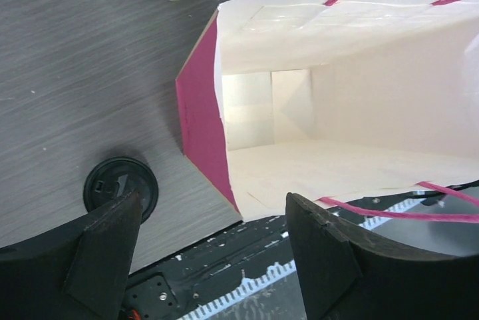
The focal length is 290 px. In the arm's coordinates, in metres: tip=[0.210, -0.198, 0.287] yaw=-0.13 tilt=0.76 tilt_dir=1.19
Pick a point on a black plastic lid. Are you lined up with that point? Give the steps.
Black plastic lid: pixel (122, 175)
Spot straight below the gripper: (170, 147)
Error right in the image ~ -0.065 m
Error up in the image ~ -0.031 m
Image right, in the arm's axes = (cos(yaw), sin(yaw)) = (cos(-0.13), sin(-0.13)) = (0.992, -0.130)
Image up, in the arm's axes = (-sin(yaw), cos(yaw)) = (0.130, 0.992)
Move = error right * image right + error up * image up = -0.065 * (0.992, -0.130) + (-0.031) * (0.130, 0.992) = (-0.069, -0.022) m
New position = tip + move = (0.210, -0.198) + (-0.069, -0.022) = (0.141, -0.220) m
Length of the move = sqrt((-0.069)**2 + (-0.022)**2) = 0.072 m
Lined up (within 0.02 m)? 0.072 >= 0.02, so no
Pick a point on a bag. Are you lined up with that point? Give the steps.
Bag: pixel (338, 93)
Spot straight below the gripper: (170, 147)
Error right in the image ~ 0.219 m
Error up in the image ~ 0.076 m
Image right, in the arm's axes = (cos(yaw), sin(yaw)) = (cos(-0.13), sin(-0.13)) = (0.992, -0.130)
Image up, in the arm's axes = (-sin(yaw), cos(yaw)) = (0.130, 0.992)
Move = error right * image right + error up * image up = 0.219 * (0.992, -0.130) + 0.076 * (0.130, 0.992) = (0.227, 0.047) m
New position = tip + move = (0.210, -0.198) + (0.227, 0.047) = (0.437, -0.151) m
Length of the move = sqrt(0.227**2 + 0.047**2) = 0.232 m
Lined up (within 0.02 m)? 0.232 >= 0.02, so no
